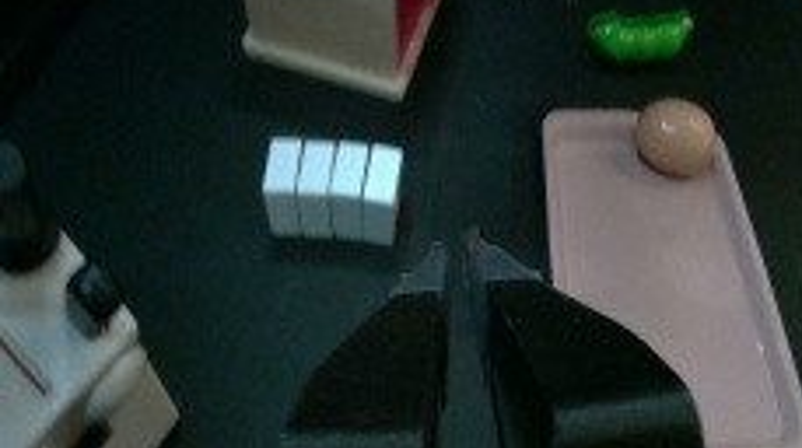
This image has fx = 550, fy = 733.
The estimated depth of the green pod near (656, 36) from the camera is 447 mm.
